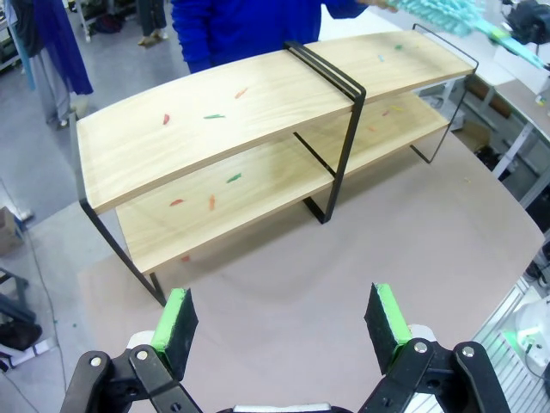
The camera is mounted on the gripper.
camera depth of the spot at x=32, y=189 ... 1767 mm.
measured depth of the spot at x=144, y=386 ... 75 mm.
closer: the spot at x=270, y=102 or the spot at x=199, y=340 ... The spot at x=270, y=102.
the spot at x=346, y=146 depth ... 518 mm.
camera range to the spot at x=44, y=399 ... 1047 mm.
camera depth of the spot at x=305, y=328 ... 592 mm.
